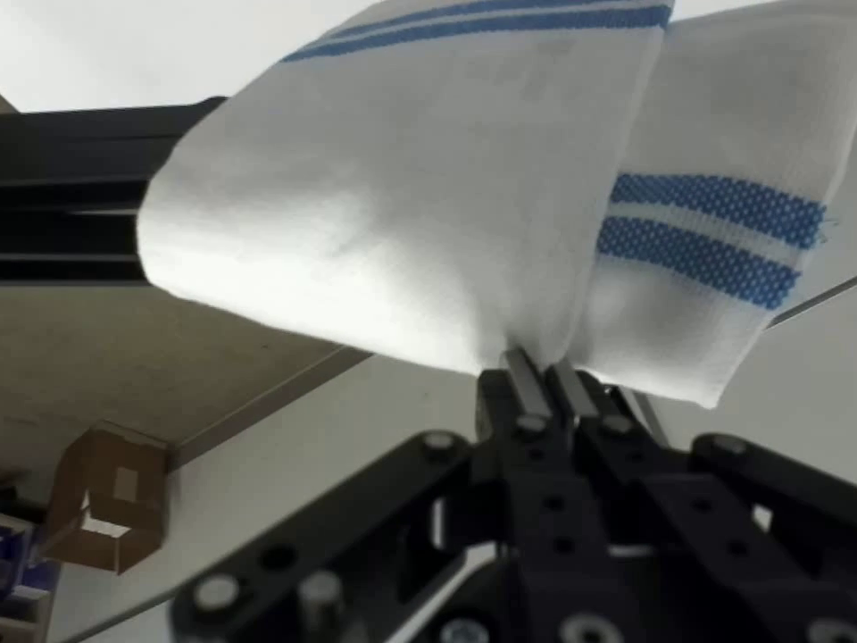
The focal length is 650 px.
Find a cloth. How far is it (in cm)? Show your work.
Position in the image: (377, 206)
Opposite edges: (145, 202), (823, 202)
Size in pixels = 823 − 145 = 678 px
Real size ≈ 17.2 cm
Depth = focal length × real size / size in pixels = 650 × 17.2 / 678 = 16.5 cm
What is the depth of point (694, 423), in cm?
128.0
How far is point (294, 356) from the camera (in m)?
2.167
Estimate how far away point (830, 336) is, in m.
1.205
